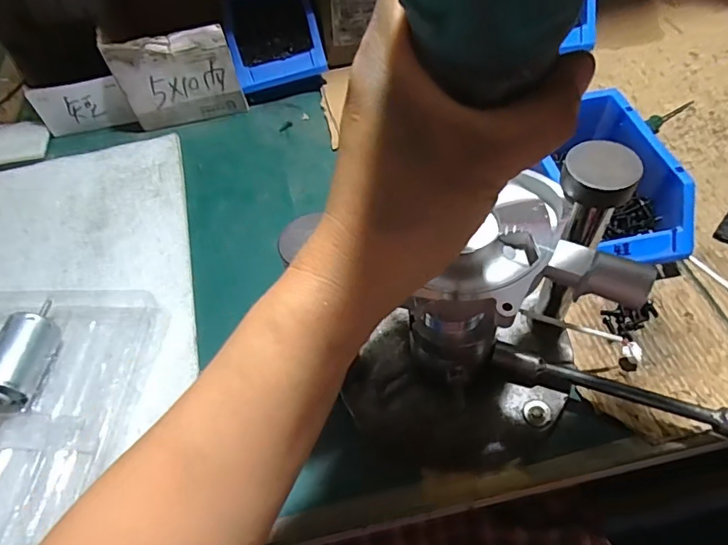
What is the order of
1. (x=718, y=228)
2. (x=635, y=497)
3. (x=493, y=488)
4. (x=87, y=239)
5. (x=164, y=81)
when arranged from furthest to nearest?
(x=635, y=497), (x=164, y=81), (x=87, y=239), (x=718, y=228), (x=493, y=488)

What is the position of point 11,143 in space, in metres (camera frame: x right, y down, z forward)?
(-0.454, -0.164, 0.649)

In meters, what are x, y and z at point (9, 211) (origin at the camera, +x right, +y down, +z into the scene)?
(-0.415, -0.070, 0.586)

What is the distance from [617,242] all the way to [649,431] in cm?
16.0

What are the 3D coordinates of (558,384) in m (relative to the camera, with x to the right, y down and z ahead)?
(0.150, 0.087, 0.370)

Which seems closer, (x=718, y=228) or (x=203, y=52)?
(x=718, y=228)

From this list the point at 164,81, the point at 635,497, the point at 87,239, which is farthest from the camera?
the point at 635,497

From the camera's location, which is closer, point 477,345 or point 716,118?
point 477,345

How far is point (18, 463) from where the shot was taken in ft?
1.265

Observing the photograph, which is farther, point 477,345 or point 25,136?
point 25,136

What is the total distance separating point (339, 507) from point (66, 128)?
1.999ft

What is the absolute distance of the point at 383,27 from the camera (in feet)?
0.555

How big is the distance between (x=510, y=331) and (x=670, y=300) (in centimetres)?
15.5

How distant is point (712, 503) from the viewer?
93.0 cm

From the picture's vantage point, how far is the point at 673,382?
39.0 cm

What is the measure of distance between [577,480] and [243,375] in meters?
0.297

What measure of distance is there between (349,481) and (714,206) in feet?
1.476

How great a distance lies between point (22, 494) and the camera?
36.8cm

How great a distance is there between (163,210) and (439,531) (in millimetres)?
444

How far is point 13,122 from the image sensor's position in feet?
2.195

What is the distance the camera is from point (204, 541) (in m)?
0.178

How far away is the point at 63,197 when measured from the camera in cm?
58.8

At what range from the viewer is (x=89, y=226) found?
1.816 ft
